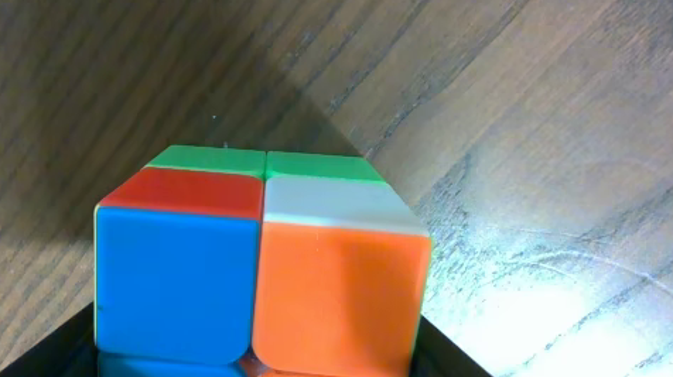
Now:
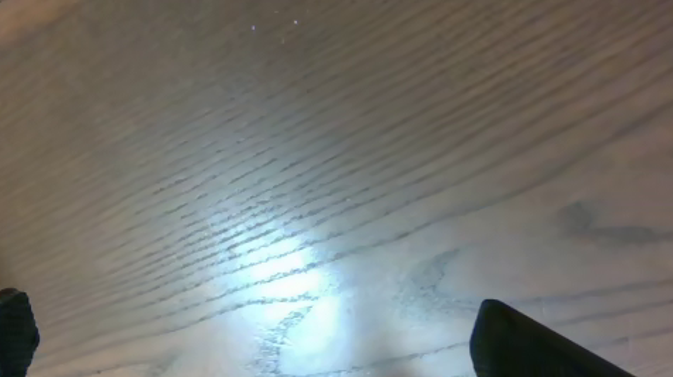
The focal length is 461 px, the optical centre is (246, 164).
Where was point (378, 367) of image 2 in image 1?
out of view
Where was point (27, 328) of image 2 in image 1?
on the gripper
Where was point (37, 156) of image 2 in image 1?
out of view
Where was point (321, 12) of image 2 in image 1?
out of view
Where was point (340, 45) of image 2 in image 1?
out of view
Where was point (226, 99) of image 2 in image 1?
out of view
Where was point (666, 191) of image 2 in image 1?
out of view
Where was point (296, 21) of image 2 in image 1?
out of view
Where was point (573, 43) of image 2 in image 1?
out of view
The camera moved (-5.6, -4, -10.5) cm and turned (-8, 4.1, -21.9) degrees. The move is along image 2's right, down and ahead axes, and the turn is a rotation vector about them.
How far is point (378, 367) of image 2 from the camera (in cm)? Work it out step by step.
Same point in image 1: out of view, so can't triangulate
Depth ≈ 24.6 cm
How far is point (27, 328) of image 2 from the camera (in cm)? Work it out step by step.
Same point in image 1: it moves with the camera, so can't triangulate
Depth ≈ 9.7 cm
